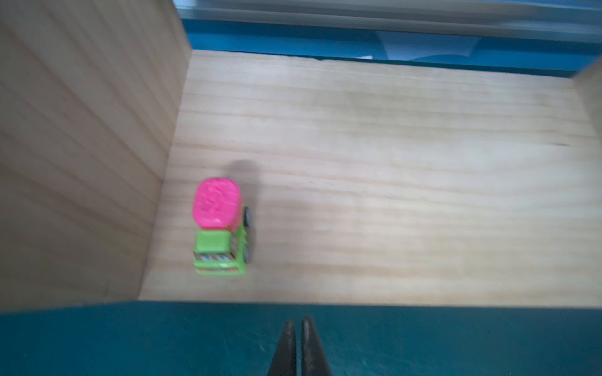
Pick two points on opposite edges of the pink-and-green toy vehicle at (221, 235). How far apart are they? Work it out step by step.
True span ≈ 5.6 cm
Edge pixels: (221, 178), (221, 275)
Span in the image = 275 - 178 = 97 px
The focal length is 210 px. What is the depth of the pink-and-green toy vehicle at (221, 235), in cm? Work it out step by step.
Depth = focal length · true span / span in the image = 210 · 5.6 / 97 = 12.1 cm
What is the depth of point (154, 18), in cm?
14.5
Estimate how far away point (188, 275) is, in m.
0.136
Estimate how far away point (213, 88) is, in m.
0.182
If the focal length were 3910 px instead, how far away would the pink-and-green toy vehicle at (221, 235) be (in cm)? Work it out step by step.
Depth = focal length · true span / span in the image = 3910 · 5.6 / 97 = 225.7 cm
